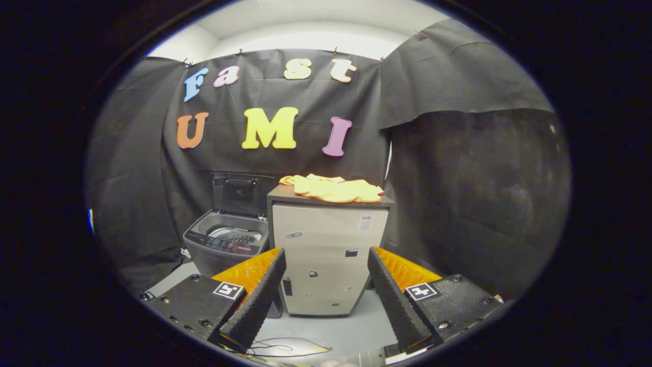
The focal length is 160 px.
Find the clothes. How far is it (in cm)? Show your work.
Location: (334, 188)
Opposite edges: (279, 183), (381, 194)
Size in the image = sqrt((381 - 279)^2 + (194 - 183)^2) = 103 px
True size: about 36.1 cm
Distance from the camera = focal length * true size / size in the image = 160 * 36.1 / 103 = 56.1 cm
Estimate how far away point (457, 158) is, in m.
0.519
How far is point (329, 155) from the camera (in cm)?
107.2
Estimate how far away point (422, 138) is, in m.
0.722
